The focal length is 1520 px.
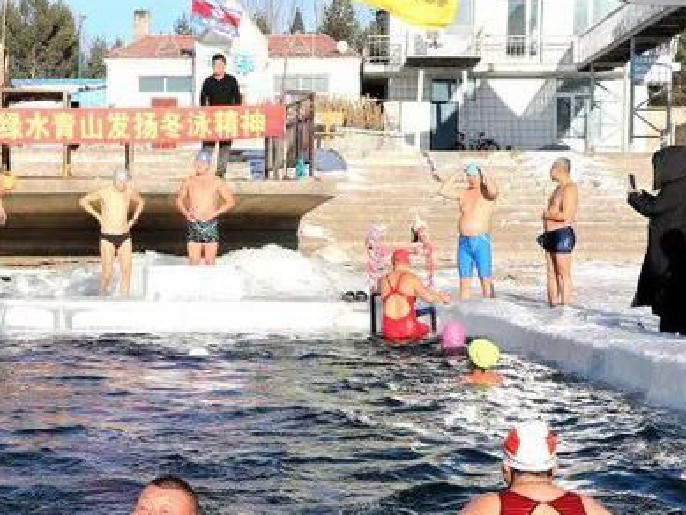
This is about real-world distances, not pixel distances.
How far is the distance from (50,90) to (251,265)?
1936 cm

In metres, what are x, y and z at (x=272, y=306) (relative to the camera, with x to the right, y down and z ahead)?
(-0.76, 0.53, 16.53)

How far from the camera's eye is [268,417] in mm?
11055

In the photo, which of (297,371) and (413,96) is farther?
(413,96)

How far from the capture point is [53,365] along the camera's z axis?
13538 millimetres

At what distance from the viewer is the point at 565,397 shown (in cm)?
1226

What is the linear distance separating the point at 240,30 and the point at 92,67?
41.1 meters

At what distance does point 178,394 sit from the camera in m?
12.0

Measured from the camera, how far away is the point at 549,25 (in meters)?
49.0

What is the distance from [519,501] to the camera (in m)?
7.15

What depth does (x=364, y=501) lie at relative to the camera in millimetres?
8283

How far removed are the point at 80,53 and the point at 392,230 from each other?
163 feet

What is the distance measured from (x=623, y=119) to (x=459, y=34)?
5748 mm

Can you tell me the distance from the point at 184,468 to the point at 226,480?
0.45 m

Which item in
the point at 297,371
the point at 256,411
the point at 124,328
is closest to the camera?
the point at 256,411

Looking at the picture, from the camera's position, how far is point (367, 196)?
28865mm

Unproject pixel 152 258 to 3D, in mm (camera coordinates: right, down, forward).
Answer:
(-2758, 8, 21986)

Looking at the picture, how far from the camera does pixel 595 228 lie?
89.2 feet

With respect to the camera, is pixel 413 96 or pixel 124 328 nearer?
pixel 124 328

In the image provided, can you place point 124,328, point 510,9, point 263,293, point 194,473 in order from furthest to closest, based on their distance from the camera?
point 510,9 > point 263,293 > point 124,328 > point 194,473

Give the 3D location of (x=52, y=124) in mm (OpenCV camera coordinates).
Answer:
(-4162, -1924, 21588)

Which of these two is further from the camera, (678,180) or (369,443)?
(678,180)

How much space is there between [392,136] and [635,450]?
36123 millimetres
